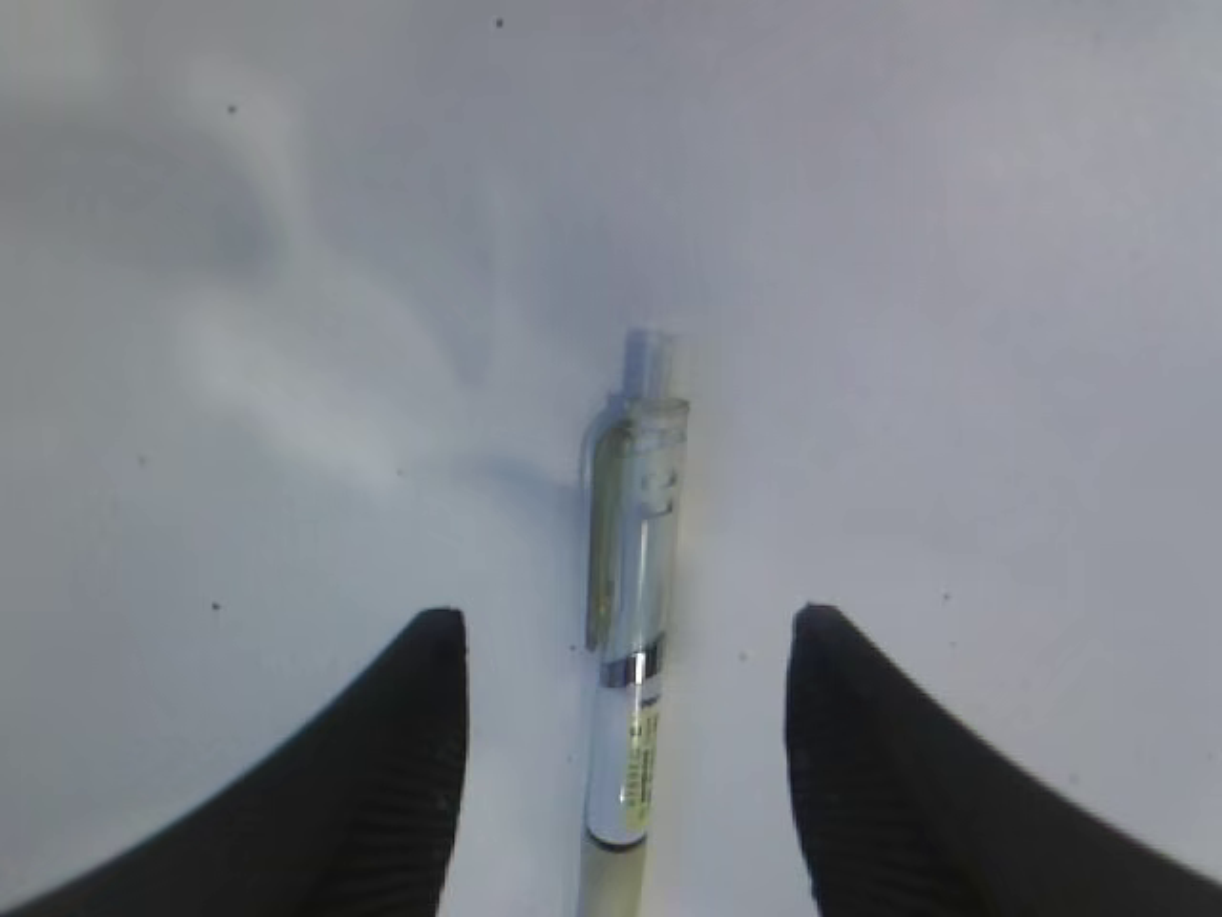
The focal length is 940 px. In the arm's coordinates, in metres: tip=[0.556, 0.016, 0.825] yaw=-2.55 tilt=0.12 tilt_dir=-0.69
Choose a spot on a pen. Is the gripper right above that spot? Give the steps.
Pen: at (631, 553)
Where the gripper would land: (634, 549)
Error right in the picture: about -0.001 m
Error up in the picture: about -0.001 m
Picture right, in the arm's axes = (cos(yaw), sin(yaw)) = (cos(-2.55), sin(-2.55)) = (-0.830, -0.558)
Picture up, in the arm's axes = (-sin(yaw), cos(yaw)) = (0.558, -0.830)
Move = error right * picture right + error up * picture up = -0.001 * (-0.830, -0.558) + (-0.001) * (0.558, -0.830) = (0.000, 0.001) m
New position = tip + move = (0.556, 0.016) + (0.000, 0.001) = (0.556, 0.017) m
Distance to move = sqrt(0.000^2 + 0.001^2) = 0.001 m
Lined up (within 0.02 m)? 0.001 < 0.02, so yes
